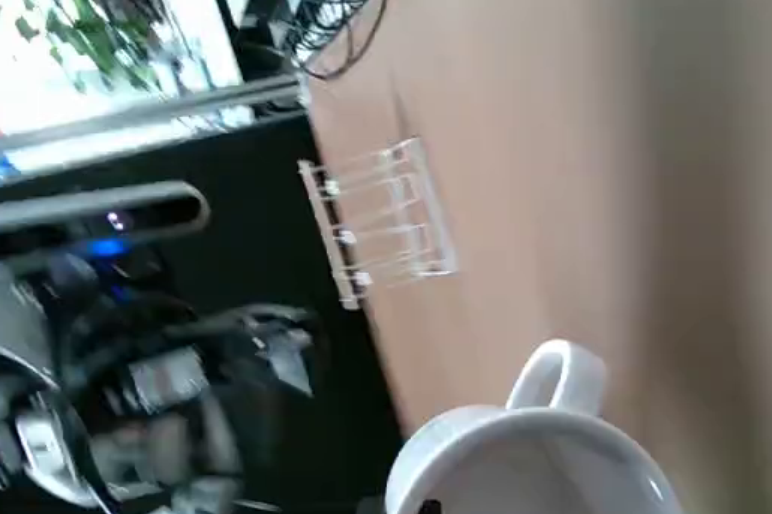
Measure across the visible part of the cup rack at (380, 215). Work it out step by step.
True span ≈ 26.6 cm
Opposite edges: (360, 156), (400, 283)
Span in the image = √((400 − 360)² + (283 − 156)²) = 133 px
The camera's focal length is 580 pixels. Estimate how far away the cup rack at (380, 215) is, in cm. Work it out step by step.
Depth = focal length × true span / span in the image = 580 × 26.6 / 133 = 116.0 cm
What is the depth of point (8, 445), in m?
0.288
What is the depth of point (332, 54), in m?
1.106
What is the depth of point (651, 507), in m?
0.163
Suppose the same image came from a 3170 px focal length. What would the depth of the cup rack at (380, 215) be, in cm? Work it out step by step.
Depth = focal length × true span / span in the image = 3170 × 26.6 / 133 = 634.0 cm
